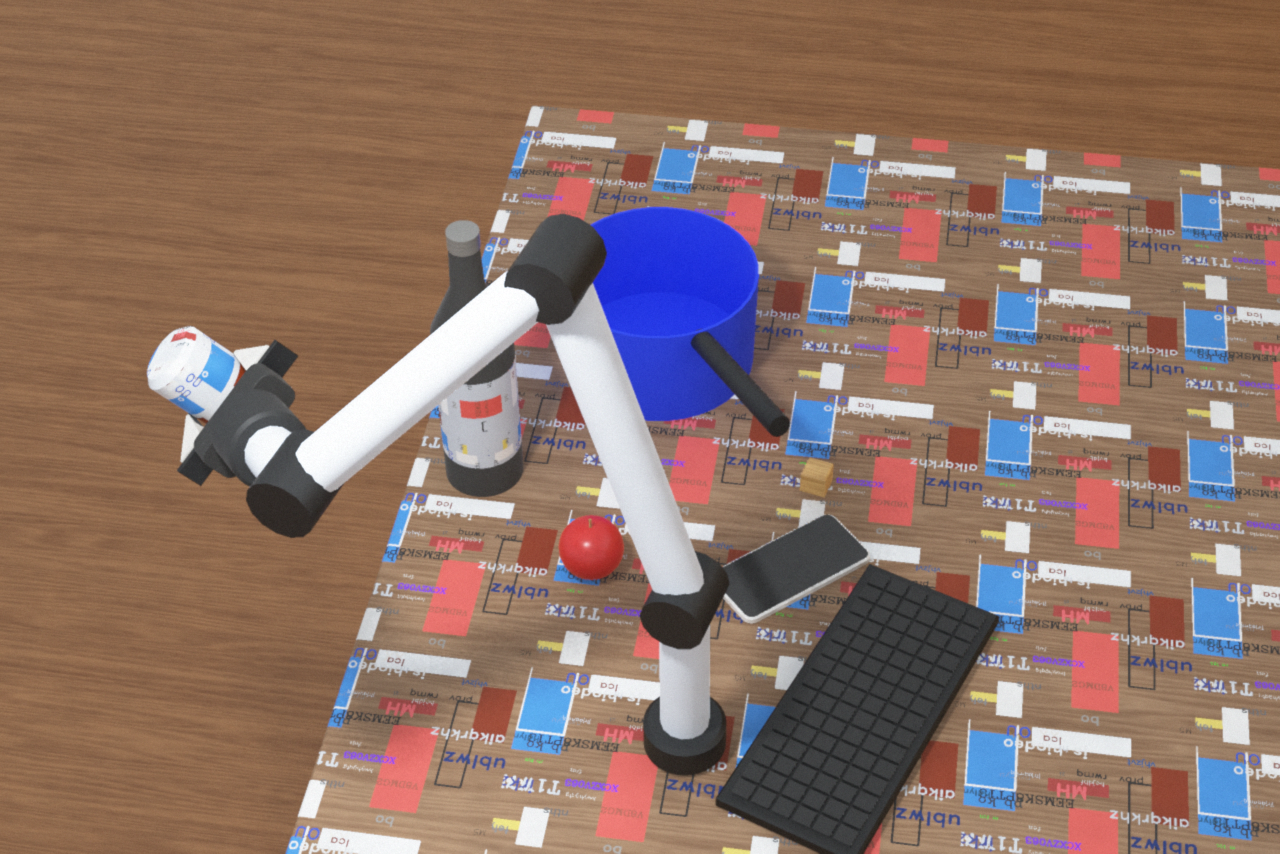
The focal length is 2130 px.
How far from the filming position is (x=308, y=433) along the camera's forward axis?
156.2cm

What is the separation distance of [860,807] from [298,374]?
5.722 feet

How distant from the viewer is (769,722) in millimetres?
1844

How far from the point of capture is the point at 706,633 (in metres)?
1.723

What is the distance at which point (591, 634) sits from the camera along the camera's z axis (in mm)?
1935

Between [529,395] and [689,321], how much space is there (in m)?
0.195

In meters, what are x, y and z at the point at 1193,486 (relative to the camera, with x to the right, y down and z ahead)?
(0.534, 0.057, 2.055)

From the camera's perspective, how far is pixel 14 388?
130.03 inches

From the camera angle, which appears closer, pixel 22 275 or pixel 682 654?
pixel 682 654

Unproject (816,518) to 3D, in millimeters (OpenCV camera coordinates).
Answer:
(168, 87, 2022)

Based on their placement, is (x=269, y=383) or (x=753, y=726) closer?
(x=269, y=383)

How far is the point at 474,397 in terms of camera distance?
196.4 cm

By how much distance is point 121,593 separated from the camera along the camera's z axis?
3002 mm

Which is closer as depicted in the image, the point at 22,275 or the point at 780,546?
the point at 780,546

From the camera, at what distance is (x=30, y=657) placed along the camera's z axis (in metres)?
2.922

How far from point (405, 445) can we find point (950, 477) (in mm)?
1309

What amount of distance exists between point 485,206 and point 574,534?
1.730 meters
